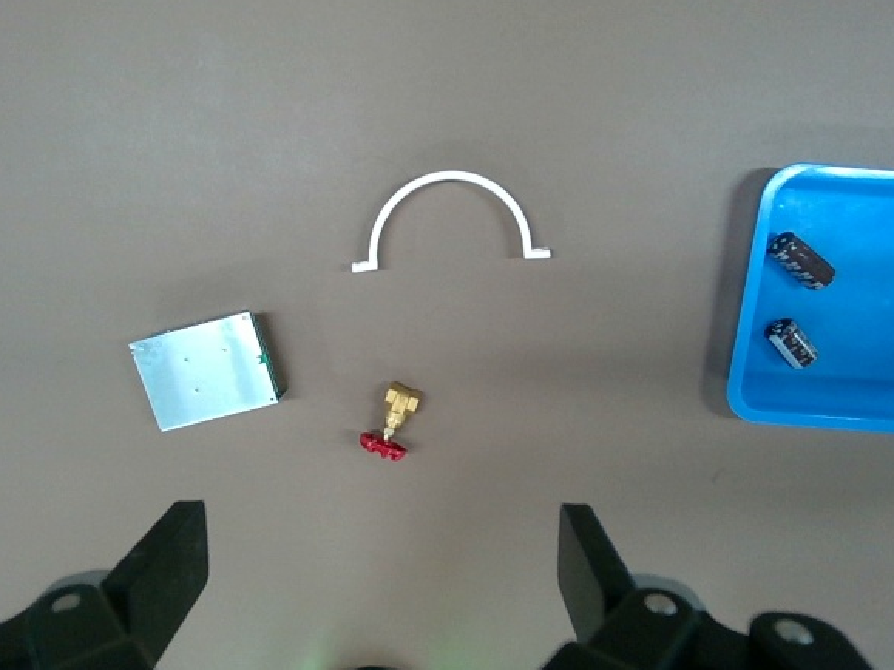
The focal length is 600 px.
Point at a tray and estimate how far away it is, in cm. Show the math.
Position in the image: (849, 212)
Opposite edges: (817, 427), (833, 167)
Size in the image = √((833 - 817)² + (427 - 167)²) = 260 px
Real size ≈ 26.5 cm
Depth = focal length · real size / size in the image = 600 · 26.5 / 260 = 61.2 cm
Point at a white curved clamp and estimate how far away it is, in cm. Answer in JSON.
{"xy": [533, 253], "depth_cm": 59.3}
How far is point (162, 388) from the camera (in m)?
0.610
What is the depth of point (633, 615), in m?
0.102
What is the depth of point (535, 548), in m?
0.682
